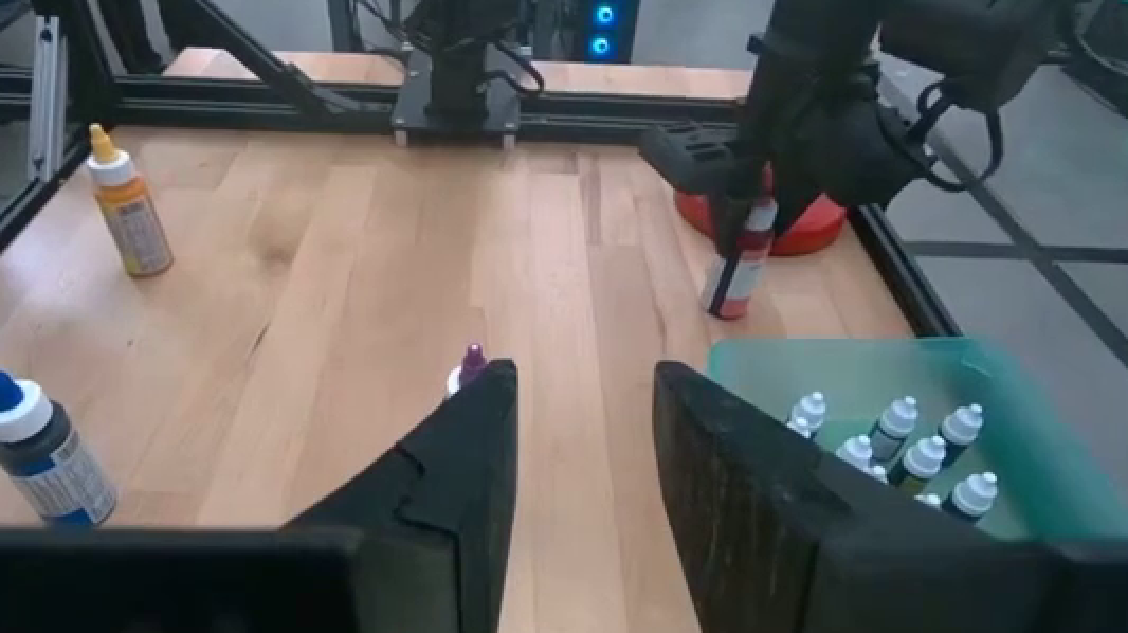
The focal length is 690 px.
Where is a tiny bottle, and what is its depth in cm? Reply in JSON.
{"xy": [123, 189], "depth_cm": 48.3}
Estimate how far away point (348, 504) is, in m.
0.064
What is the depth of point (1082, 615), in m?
0.035
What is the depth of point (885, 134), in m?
0.371
